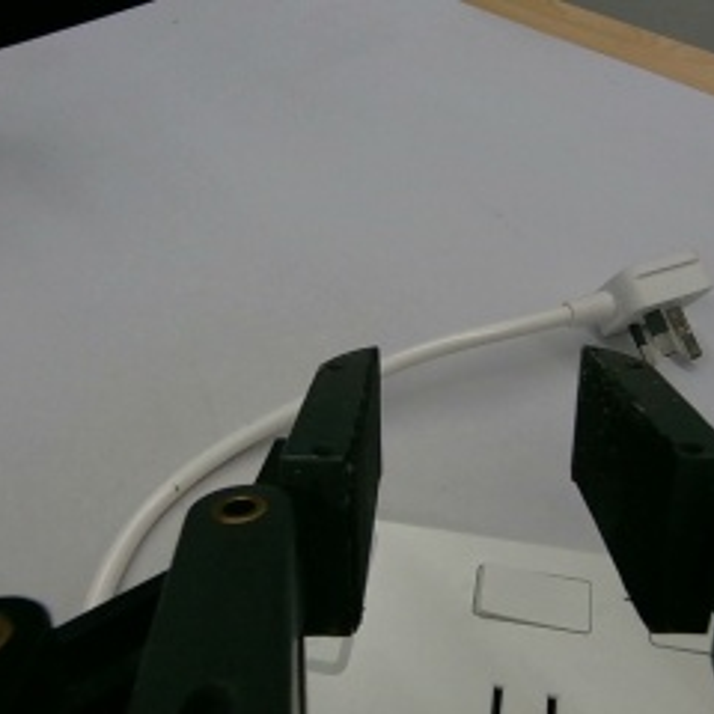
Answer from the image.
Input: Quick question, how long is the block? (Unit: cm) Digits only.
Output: 3.0
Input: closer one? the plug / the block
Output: block
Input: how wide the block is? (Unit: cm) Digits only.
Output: 1.2
